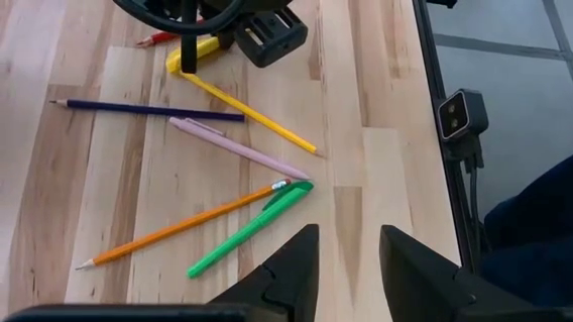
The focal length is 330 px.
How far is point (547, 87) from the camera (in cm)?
174.0
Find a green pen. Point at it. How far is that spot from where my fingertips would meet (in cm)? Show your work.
Where the fingertips would meet: at (355, 241), depth ≈ 11.0 cm
Green pen: at (247, 231), depth ≈ 30.3 cm
Forward = object depth - fingertip depth = 30.3 - 11.0 = 19.3 cm
Right of the fingertips ≈ -8.2 cm
Down from the fingertips ≈ 2.5 cm
Total distance = √(forward² + right² + down²) = √(19.3² + (-8.2)² + 2.5²) = 21.1 cm
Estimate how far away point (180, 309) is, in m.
0.035
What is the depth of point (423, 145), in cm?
38.5
